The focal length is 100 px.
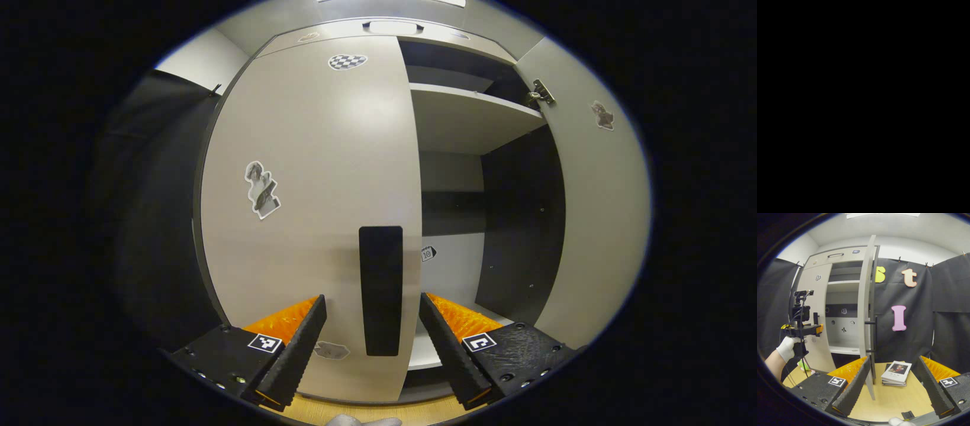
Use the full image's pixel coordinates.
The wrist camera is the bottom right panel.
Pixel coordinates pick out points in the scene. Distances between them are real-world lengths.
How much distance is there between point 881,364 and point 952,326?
0.900m

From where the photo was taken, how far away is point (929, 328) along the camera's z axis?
0.947 meters

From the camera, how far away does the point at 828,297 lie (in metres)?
0.826

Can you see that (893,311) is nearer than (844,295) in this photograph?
No

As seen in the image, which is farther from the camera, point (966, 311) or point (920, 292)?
point (920, 292)

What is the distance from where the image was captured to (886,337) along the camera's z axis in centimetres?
103.8

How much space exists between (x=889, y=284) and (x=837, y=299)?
2.006ft

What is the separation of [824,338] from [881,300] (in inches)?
29.53

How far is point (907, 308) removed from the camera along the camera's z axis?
3.170ft

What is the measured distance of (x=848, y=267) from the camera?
1.891ft

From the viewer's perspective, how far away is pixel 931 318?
3.075ft

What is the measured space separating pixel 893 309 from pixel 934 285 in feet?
2.191

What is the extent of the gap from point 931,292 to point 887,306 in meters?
0.626

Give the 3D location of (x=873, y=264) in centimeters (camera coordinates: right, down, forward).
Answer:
(2.8, -34.5, 45.1)

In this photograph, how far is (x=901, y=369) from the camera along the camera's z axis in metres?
0.617

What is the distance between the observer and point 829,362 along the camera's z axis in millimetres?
548

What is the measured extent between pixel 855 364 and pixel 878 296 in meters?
0.989

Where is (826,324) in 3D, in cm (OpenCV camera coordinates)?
(-35.7, 5.4, 85.2)

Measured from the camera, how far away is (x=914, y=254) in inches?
37.11

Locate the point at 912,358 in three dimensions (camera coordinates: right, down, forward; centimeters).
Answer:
(60.1, 59.4, 102.0)

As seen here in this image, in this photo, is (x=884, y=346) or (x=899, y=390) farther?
(x=884, y=346)
